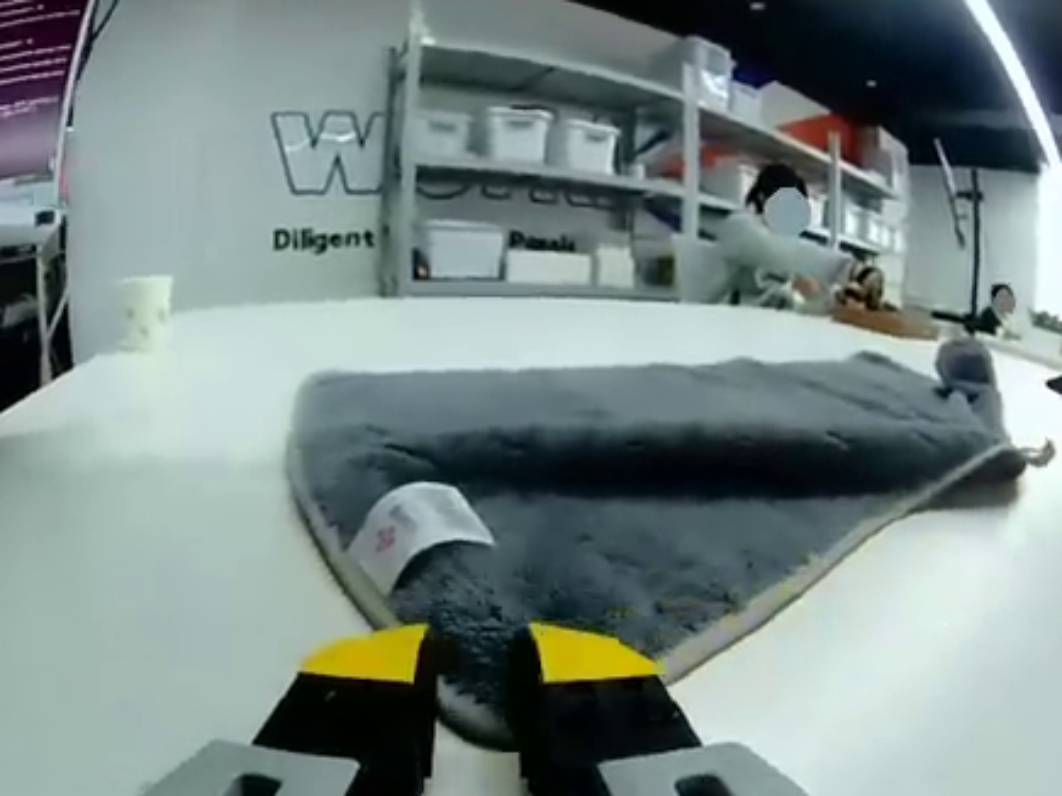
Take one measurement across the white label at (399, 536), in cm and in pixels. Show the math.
Real span ≈ 4.2 cm
Opposite edges: (355, 558), (467, 505)
Span in the image = √((467 − 355)² + (558 − 505)²) = 124 px
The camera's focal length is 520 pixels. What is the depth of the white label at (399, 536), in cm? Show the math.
Depth = focal length × real span ÷ span in the image = 520 × 4.2 ÷ 124 = 17.6 cm
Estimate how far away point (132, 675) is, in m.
0.100
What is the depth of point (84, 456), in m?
0.227
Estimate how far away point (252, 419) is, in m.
0.300
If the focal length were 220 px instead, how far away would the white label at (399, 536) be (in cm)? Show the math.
Depth = focal length × real span ÷ span in the image = 220 × 4.2 ÷ 124 = 7.5 cm
